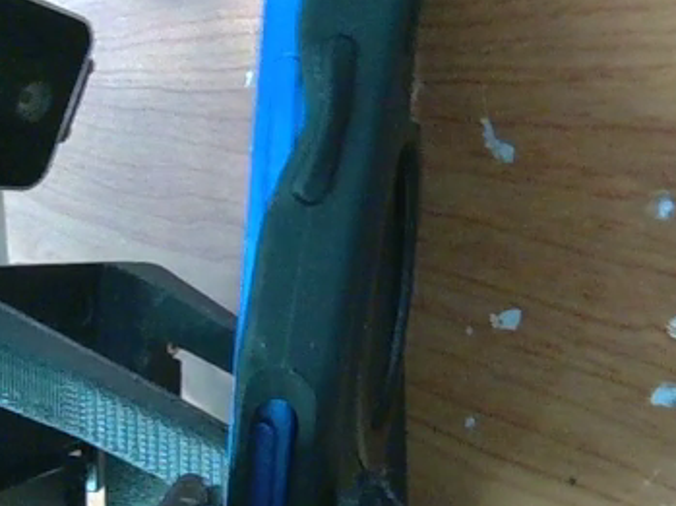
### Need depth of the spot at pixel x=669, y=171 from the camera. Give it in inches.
4.5 inches

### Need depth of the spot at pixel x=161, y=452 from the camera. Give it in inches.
4.5 inches

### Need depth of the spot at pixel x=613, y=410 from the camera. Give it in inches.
4.7 inches

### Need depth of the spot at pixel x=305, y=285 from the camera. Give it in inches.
3.1 inches

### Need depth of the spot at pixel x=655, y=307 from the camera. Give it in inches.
4.5 inches

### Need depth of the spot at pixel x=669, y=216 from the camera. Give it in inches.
4.5 inches

